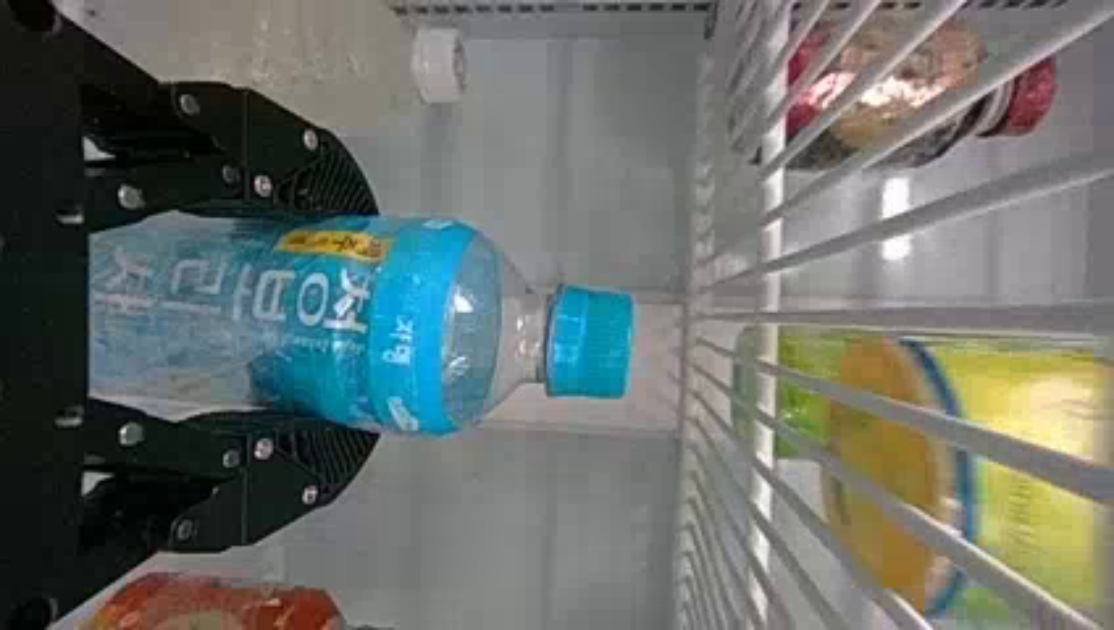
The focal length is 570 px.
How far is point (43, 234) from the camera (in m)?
0.08
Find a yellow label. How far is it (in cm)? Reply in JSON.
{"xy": [358, 245], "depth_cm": 14.8}
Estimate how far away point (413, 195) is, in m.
0.41
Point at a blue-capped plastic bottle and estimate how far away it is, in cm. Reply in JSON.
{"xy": [366, 321], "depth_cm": 14.1}
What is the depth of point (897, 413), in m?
0.09
